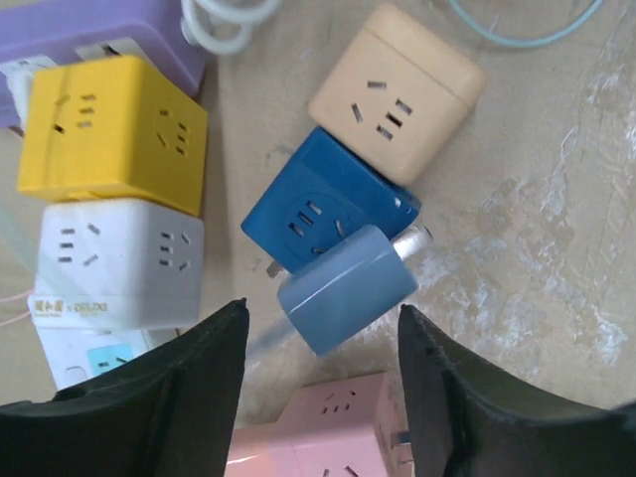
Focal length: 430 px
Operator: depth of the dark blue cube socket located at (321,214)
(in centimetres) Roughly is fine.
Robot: 19 cm
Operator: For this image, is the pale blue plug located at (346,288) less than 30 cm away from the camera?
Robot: yes
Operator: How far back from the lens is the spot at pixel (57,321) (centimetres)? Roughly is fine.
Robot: 20 cm
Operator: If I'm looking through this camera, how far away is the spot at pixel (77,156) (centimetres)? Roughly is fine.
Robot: 19 cm
